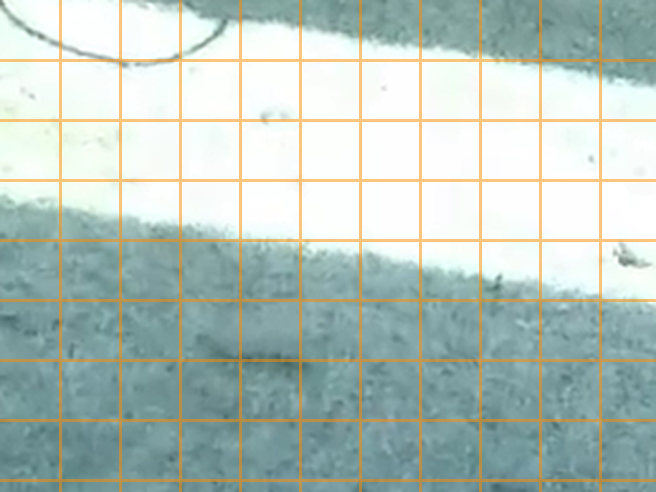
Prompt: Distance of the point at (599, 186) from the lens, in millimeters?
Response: 415 mm

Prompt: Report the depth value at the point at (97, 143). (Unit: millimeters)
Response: 363 mm

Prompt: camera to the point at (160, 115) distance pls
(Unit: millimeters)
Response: 376 mm

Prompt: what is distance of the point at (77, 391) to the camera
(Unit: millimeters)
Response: 320 mm

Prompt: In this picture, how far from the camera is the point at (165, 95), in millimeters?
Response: 380 mm

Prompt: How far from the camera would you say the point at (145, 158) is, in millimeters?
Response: 365 mm

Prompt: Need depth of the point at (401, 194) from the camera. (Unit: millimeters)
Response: 388 mm

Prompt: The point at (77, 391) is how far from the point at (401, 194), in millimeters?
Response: 131 mm

